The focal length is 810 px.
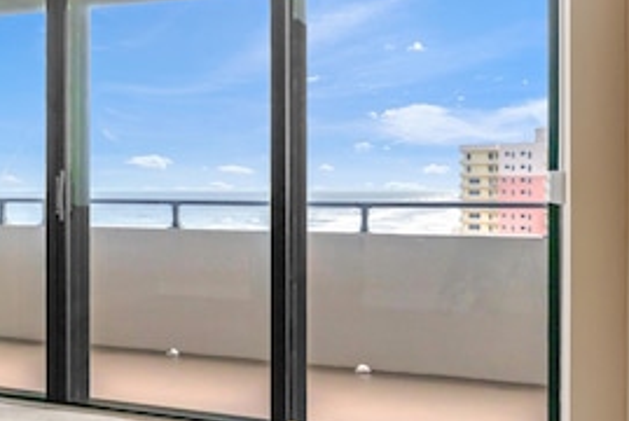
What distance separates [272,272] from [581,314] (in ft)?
4.49

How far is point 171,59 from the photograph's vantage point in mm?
3916

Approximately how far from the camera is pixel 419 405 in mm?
3704

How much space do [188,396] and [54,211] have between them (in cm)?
118

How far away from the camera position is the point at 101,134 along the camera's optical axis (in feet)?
13.3

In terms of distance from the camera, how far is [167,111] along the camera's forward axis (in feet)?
12.9

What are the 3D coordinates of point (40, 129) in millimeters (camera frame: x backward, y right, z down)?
(-4149, -1459, -431)

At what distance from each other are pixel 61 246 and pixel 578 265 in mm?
2475

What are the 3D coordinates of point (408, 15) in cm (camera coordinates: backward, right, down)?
(-362, 39, -84)

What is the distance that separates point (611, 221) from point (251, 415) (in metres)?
1.85

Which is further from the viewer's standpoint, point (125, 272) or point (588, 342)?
point (125, 272)

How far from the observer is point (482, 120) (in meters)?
3.55

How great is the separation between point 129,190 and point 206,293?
25.8 inches

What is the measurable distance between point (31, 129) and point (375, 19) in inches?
74.2

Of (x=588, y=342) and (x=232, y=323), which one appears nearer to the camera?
(x=588, y=342)

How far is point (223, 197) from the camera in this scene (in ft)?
12.7

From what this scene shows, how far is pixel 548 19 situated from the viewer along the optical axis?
137 inches

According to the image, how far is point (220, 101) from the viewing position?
12.7ft

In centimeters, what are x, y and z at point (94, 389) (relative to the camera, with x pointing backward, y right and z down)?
(-407, -114, 93)

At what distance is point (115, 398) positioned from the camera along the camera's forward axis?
159 inches
